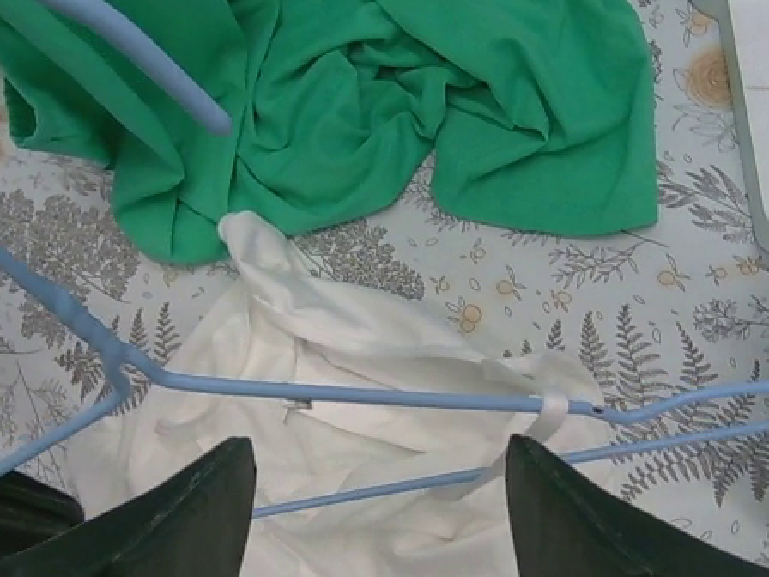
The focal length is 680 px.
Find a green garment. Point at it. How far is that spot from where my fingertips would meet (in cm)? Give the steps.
Where the fingertips would meet: pixel (378, 451), depth ≈ 14.9 cm
Green garment: pixel (359, 60), depth ≈ 40.4 cm
Ahead = object depth - fingertip depth = 40.4 - 14.9 = 25.5 cm
Right of the fingertips ≈ -1.4 cm
Down from the fingertips ≈ -20.2 cm
Distance = √(ahead² + right² + down²) = √(25.5² + (-1.4)² + (-20.2)²) = 32.6 cm
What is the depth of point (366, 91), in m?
0.409
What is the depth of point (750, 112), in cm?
36.0
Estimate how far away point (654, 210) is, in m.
0.370
